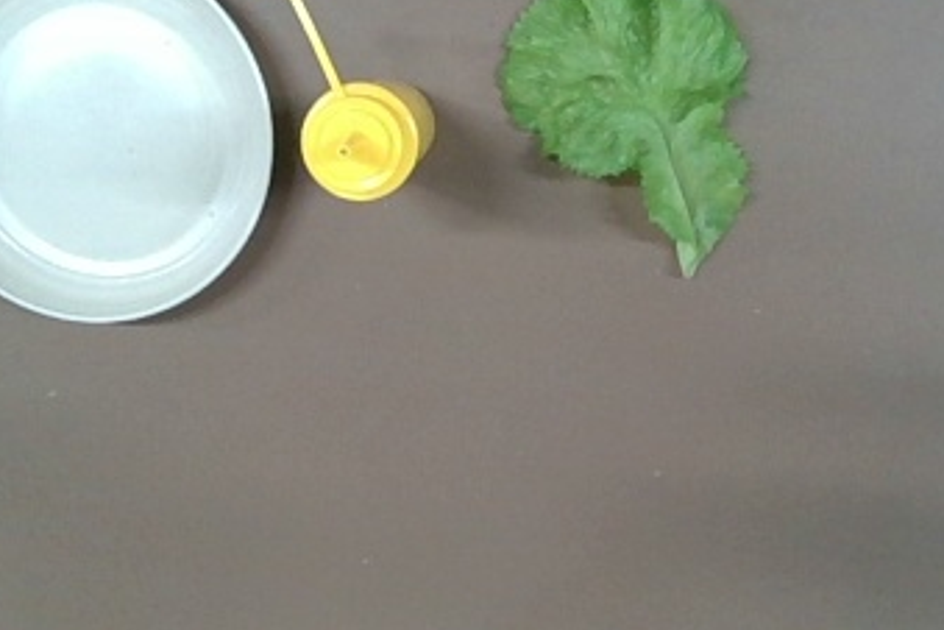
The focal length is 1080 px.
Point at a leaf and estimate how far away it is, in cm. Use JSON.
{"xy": [622, 68], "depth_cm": 55.0}
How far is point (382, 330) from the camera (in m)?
0.593
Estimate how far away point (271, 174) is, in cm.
58.0
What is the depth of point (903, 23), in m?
0.551
